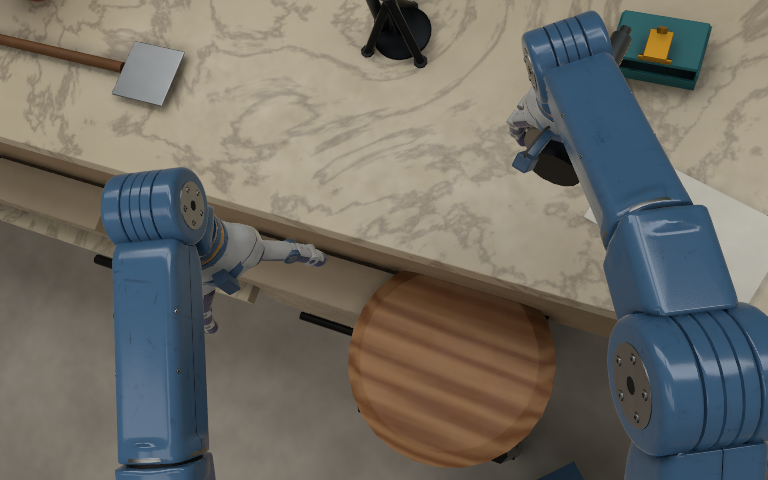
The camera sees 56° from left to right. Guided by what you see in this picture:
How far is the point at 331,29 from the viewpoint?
1372 millimetres

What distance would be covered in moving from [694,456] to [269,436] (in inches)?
69.14

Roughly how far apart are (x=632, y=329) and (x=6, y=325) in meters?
2.390

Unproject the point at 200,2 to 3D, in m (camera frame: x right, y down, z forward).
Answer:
(-0.368, -0.476, 1.462)

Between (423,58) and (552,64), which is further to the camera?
(423,58)

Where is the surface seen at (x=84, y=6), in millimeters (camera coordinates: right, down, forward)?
(-629, -491, 1532)

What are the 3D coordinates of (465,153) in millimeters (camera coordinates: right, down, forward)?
(139, -147, 1241)

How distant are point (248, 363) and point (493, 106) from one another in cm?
124.4

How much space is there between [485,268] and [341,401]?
3.362 ft

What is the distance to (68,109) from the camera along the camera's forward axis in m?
1.467

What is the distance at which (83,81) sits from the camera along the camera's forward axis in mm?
1478

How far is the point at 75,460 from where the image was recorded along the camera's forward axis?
2.215 metres

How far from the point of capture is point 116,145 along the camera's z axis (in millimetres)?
1416

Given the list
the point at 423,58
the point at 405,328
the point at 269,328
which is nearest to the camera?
the point at 423,58

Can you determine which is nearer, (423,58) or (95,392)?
(423,58)

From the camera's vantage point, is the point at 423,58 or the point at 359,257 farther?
the point at 359,257

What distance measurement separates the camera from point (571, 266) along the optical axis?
1.147 meters

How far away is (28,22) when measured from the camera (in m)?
1.556

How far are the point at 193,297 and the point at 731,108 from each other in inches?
36.36

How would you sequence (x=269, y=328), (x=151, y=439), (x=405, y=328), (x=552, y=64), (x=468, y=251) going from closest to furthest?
(x=151, y=439) < (x=552, y=64) < (x=468, y=251) < (x=405, y=328) < (x=269, y=328)

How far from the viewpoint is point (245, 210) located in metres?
1.351

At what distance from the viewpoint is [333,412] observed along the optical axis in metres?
2.069

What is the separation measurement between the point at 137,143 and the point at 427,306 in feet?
2.105
